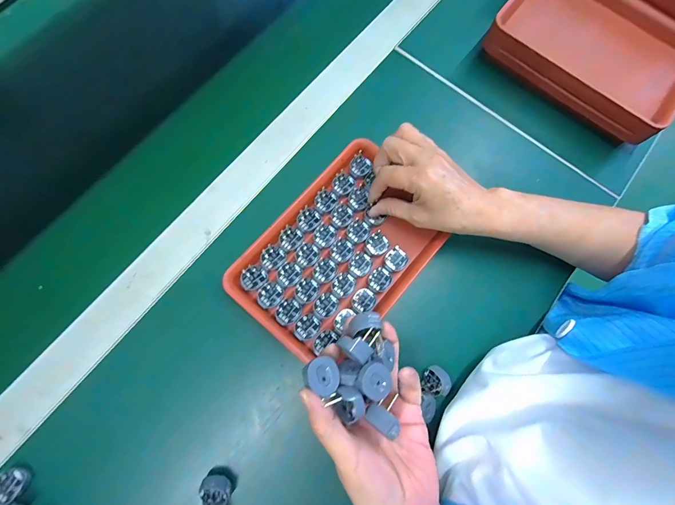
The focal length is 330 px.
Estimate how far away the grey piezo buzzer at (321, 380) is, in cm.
25.4
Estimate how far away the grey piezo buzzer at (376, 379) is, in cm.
25.4
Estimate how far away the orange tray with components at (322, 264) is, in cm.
36.7
